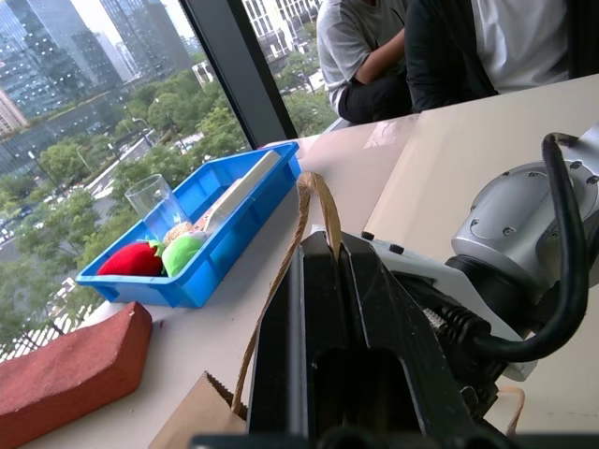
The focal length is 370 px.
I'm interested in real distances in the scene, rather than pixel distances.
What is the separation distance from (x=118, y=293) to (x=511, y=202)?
48.5cm

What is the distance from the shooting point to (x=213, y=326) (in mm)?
422

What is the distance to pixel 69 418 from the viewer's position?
387mm

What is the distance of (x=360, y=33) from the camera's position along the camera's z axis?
40.04 inches

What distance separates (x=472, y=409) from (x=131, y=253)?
0.499 metres

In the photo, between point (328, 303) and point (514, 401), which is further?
point (514, 401)

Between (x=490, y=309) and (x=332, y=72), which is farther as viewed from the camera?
(x=332, y=72)

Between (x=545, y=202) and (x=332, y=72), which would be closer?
(x=545, y=202)

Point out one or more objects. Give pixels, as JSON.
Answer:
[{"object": "string handle", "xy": [314, 188]}, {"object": "table", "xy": [468, 140]}]

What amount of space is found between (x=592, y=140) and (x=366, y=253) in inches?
6.87

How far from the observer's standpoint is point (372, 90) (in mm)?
1014

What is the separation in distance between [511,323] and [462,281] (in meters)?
0.041

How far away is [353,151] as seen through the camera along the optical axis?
664 mm

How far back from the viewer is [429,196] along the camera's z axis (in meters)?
0.442

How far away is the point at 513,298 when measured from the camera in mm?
160

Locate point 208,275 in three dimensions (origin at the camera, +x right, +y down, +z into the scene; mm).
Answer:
(-109, 57, 462)

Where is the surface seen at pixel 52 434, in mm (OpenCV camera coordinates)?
(-255, 215, 390)

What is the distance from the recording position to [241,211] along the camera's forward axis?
0.508m
